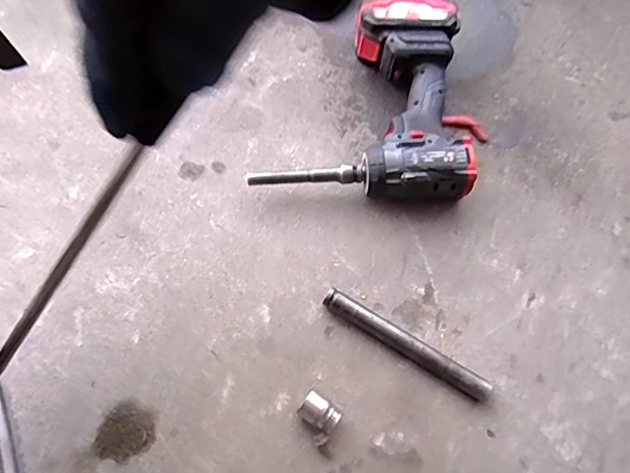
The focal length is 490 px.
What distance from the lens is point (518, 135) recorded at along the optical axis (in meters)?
0.600

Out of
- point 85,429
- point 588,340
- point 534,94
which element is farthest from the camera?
point 534,94

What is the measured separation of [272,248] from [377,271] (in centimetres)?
11.8

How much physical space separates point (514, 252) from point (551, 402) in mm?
160

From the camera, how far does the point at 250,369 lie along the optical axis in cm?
49.4

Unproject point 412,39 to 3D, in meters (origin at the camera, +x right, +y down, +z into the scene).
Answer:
(0.112, -0.226, 0.564)

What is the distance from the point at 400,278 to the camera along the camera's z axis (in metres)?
0.535

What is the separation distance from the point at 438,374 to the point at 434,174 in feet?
0.675

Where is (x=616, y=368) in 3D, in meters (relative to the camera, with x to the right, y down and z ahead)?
(0.310, 0.136, 0.506)

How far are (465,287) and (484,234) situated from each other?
6.8 cm

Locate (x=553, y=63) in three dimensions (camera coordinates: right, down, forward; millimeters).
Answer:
(309, -224, 636)

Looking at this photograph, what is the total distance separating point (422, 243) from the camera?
54.9 centimetres

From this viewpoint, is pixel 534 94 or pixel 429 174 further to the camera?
pixel 534 94

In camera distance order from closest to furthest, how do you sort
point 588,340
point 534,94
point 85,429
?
point 85,429, point 588,340, point 534,94

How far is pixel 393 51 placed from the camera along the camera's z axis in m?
0.569

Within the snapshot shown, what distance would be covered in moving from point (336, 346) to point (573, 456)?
9.84 inches

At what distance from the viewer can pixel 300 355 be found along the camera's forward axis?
0.502 m

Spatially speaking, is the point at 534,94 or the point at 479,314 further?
the point at 534,94

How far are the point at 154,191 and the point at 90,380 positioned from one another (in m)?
0.209

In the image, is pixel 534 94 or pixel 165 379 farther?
pixel 534 94

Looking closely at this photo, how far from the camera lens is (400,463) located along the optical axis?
0.468 m

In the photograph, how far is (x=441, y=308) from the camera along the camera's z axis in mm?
527

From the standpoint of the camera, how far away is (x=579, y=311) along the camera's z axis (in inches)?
20.77
